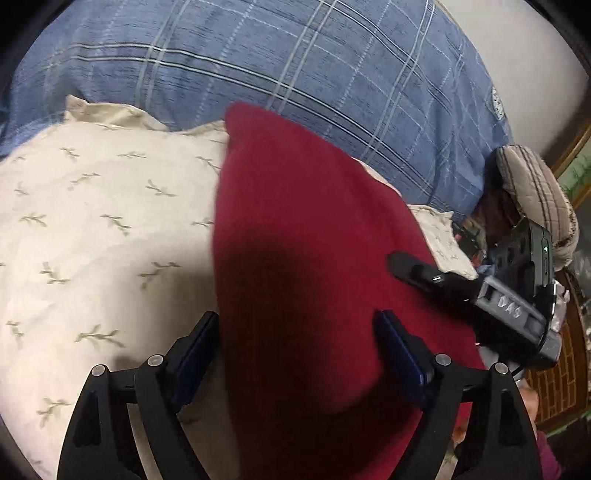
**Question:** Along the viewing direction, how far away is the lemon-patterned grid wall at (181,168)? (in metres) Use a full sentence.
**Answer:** I can't find the lemon-patterned grid wall in this picture.

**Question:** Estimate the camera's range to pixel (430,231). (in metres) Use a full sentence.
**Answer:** Pixel (430,231) appears at a camera distance of 0.416 meters.

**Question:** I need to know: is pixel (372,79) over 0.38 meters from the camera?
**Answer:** no

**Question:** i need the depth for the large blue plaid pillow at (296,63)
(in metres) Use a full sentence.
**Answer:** The scene depth at the large blue plaid pillow at (296,63) is 0.206 meters.

